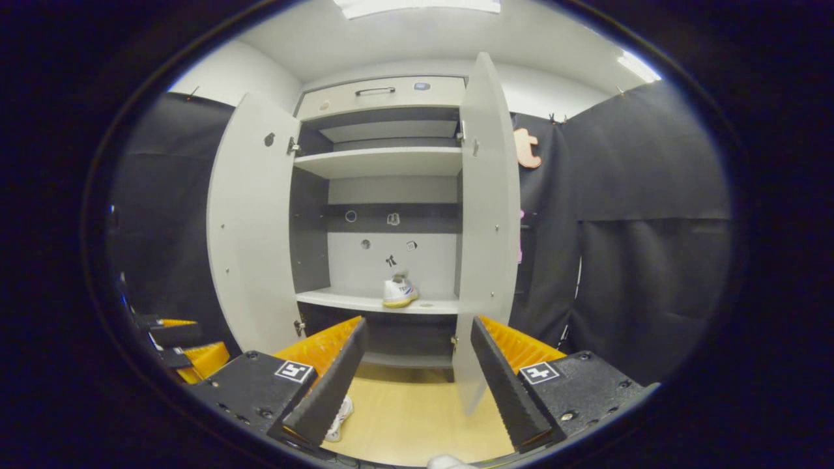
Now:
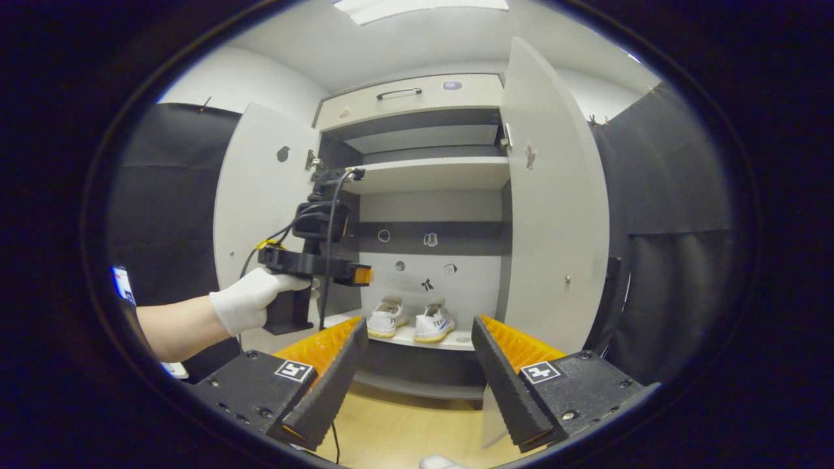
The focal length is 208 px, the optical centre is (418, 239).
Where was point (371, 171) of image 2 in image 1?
[340, 157]
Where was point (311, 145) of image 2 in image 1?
[292, 133]
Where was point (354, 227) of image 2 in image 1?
[324, 209]
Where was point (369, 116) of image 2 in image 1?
[346, 109]
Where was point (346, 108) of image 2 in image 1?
[326, 101]
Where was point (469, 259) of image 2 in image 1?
[428, 237]
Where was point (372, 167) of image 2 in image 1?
[342, 153]
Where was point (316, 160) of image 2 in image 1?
[296, 146]
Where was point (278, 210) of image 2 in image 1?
[264, 193]
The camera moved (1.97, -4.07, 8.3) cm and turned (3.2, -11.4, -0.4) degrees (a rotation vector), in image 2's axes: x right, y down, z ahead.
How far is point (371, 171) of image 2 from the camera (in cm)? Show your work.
In image 1: (340, 157)
Lens distortion: too large to triangulate
Estimated depth: about 45.6 cm
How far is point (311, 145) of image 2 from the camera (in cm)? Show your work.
In image 1: (292, 133)
Lens distortion: too large to triangulate
Estimated depth: about 45.0 cm
